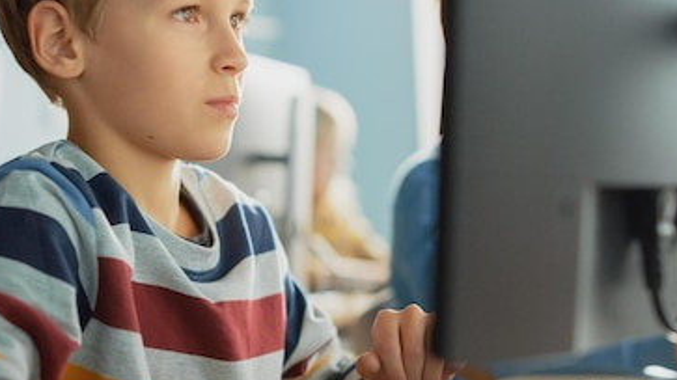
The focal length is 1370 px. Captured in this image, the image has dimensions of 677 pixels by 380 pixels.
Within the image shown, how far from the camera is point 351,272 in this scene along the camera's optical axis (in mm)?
4048

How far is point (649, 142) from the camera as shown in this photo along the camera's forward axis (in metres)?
0.78

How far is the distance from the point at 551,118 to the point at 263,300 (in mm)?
545

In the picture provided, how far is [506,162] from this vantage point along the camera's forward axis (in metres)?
0.68

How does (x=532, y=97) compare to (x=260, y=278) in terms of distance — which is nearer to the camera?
(x=532, y=97)

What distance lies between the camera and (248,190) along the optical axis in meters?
2.19

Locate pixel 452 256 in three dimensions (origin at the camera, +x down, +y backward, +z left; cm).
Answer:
(3, -66, -5)

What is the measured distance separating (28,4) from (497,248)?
25.8 inches

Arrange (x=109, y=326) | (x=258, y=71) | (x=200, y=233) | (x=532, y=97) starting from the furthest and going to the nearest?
(x=258, y=71), (x=200, y=233), (x=109, y=326), (x=532, y=97)

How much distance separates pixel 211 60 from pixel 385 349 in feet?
0.90

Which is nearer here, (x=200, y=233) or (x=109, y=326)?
(x=109, y=326)

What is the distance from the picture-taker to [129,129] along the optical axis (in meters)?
1.12

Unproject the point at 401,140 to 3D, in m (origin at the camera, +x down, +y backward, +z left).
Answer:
(-0.20, -5.64, -0.26)

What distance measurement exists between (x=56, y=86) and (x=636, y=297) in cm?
57

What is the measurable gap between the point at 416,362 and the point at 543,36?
1.47 feet

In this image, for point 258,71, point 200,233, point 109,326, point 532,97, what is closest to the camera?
point 532,97

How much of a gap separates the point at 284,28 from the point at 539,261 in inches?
211

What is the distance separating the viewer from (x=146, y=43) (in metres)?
1.11

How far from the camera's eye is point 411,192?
2073mm

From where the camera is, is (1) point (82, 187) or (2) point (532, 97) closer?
(2) point (532, 97)

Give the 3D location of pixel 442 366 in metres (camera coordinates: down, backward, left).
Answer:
(0.14, -1.09, -0.08)

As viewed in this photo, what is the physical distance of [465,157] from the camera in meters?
0.66

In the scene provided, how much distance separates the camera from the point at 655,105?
785mm
